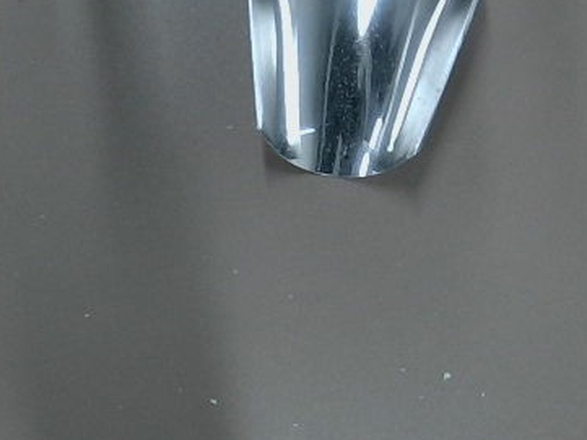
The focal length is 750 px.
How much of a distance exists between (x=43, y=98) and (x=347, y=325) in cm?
17.0

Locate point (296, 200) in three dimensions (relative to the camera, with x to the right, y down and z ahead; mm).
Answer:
(1, -9, 333)

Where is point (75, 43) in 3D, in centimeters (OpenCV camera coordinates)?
(-9.7, -7.9, 33.7)

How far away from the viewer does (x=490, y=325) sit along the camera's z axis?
0.33 meters

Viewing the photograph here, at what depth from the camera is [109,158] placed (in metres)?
0.34

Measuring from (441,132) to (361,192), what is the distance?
0.142 ft

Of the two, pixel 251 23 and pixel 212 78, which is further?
pixel 212 78

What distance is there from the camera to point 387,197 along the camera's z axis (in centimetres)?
33.3

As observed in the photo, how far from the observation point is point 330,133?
12.49 inches

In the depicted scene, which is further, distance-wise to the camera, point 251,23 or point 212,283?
point 212,283

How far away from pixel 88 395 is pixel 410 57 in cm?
20.2

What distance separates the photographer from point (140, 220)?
13.14 inches

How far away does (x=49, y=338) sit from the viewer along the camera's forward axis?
13.09 inches

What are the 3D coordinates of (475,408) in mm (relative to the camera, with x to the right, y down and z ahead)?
(80, 83, 329)

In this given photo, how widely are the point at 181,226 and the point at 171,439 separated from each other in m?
0.10

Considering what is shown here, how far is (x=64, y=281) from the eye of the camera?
33.3 cm

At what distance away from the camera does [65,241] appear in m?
0.33

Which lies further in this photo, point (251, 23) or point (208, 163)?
point (208, 163)

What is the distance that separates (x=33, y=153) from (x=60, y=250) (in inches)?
1.79

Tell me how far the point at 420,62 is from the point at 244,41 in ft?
0.26

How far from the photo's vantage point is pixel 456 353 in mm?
330
